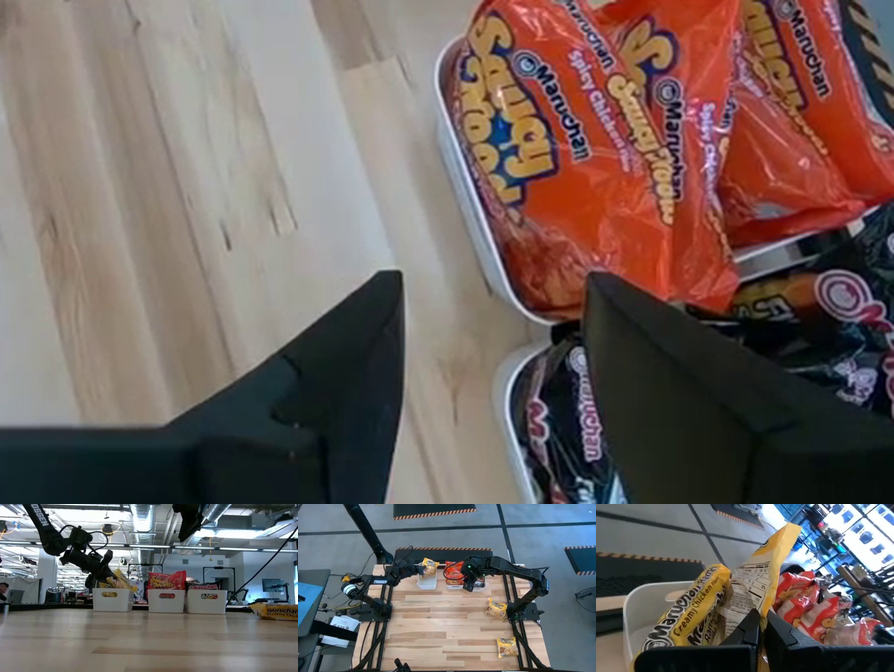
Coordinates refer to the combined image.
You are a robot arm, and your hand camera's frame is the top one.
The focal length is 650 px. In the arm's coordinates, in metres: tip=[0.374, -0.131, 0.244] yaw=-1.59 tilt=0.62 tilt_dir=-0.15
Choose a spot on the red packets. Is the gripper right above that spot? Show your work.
Red packets: at (629, 126)
Where the gripper would land: (412, 339)
Offset right in the image ≈ 0.068 m
Offset up in the image ≈ 0.068 m
Image right, in the arm's axes = (cos(yaw), sin(yaw)) = (cos(-1.59), sin(-1.59)) = (-0.019, -1.000)
Image up, in the arm's axes = (-sin(yaw), cos(yaw)) = (1.000, -0.019)
Move = offset right × image right + offset up × image up = 0.068 × (-0.019, -1.000) + 0.068 × (1.000, -0.019) = (0.067, -0.069) m
Goal = tip + move = (0.374, -0.131) + (0.067, -0.069) = (0.441, -0.200) m
Length of the move = √(0.067² + (-0.069)²) = 0.096 m
Lined up (within 0.02 m)? 0.096 ≥ 0.02, so no
